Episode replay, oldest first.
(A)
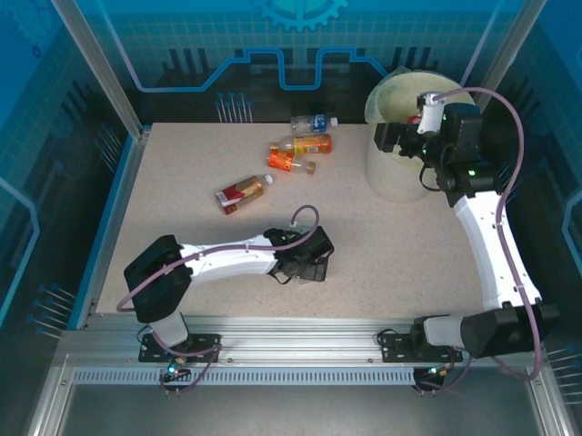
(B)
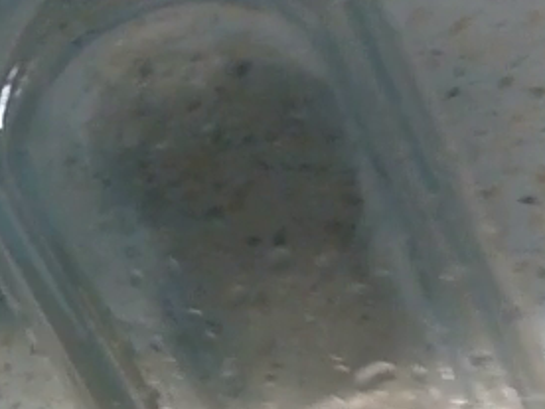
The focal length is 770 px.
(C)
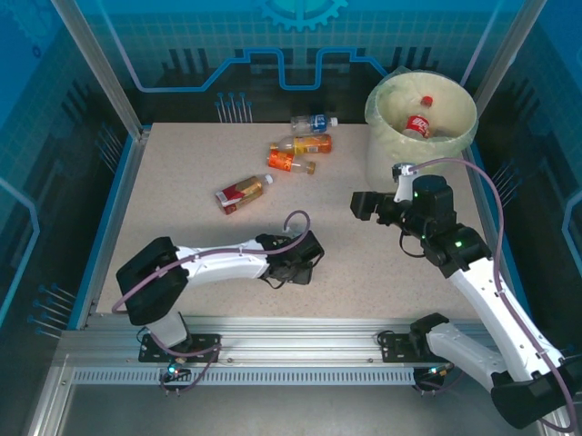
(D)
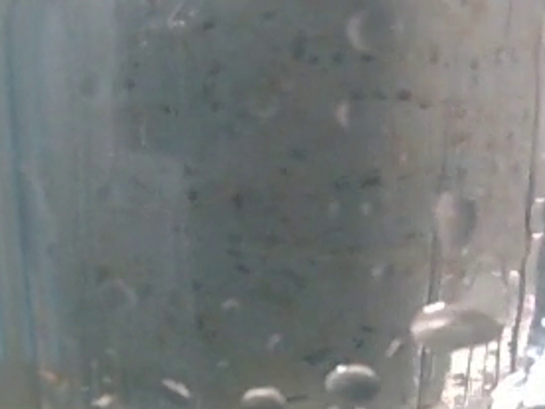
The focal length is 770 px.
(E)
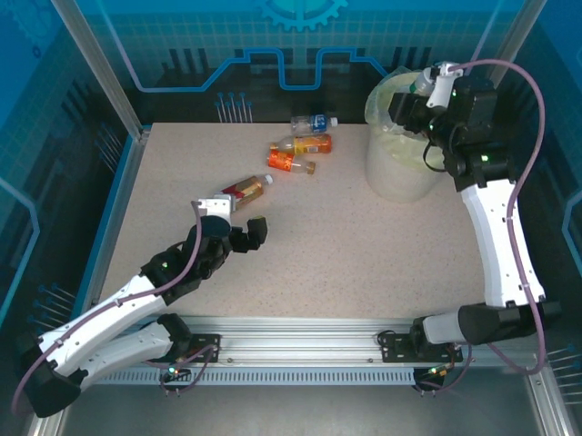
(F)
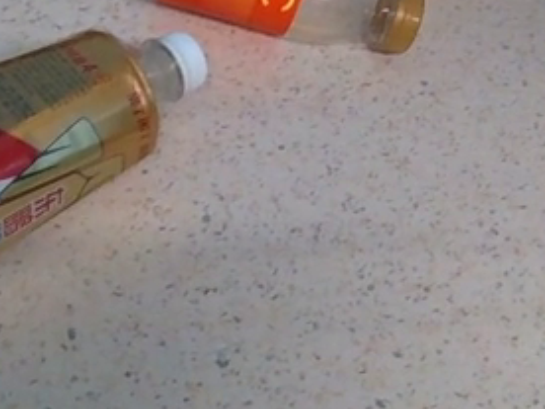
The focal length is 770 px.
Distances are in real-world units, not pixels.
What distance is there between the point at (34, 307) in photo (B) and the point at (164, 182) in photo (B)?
3.3 cm
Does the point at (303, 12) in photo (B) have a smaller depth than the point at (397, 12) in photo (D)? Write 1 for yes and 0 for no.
0
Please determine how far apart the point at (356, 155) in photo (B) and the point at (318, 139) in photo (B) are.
0.8 cm
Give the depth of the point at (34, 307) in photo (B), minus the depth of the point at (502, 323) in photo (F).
-23.4 cm
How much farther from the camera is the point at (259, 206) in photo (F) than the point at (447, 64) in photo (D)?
26.4 cm
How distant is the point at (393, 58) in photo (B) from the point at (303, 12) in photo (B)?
1.8 cm
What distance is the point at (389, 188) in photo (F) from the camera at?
40.8 cm
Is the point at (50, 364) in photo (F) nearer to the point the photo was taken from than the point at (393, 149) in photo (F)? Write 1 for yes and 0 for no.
1
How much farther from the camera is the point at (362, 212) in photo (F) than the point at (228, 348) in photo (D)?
27.1 cm
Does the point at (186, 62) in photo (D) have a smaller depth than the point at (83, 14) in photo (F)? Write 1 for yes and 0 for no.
1
